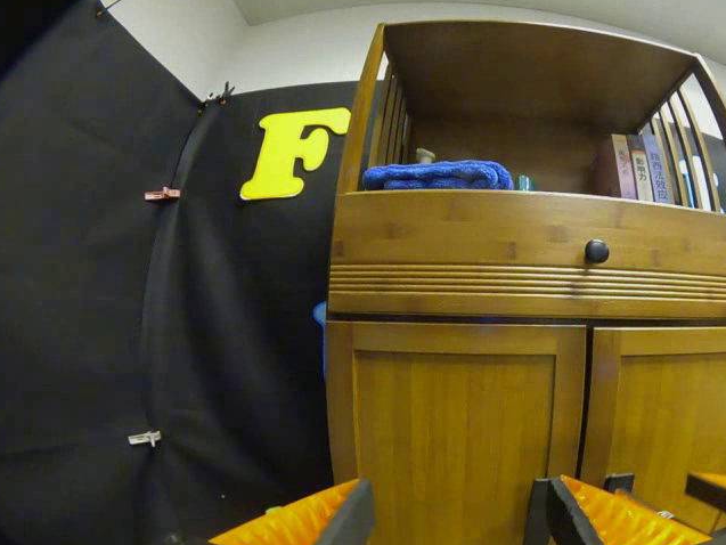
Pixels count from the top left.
distance the surface at x=170, y=289 and the surface at x=614, y=430
Measure in millimeters. No need to be exact. Tell me briefly. They're about 1089 millimetres apart.
From where this photo was taken, how far away is the surface at x=170, y=289 (millimeters)? No need to be exact. Tell me briefly. It's about 967 millimetres away.
For this image, determine the depth of the surface at x=438, y=39. Measure in millimeters. No need to be exact. Tell me briefly. 555 millimetres or so.
The surface at x=192, y=266 is further than the surface at x=614, y=430 by how much (millimeters)? No need to be exact. Tell me briefly. 698 millimetres more distance.
What depth does the camera see the surface at x=268, y=184 at (millimeters)? No need to be exact. Tell me briefly. 995 millimetres from the camera.
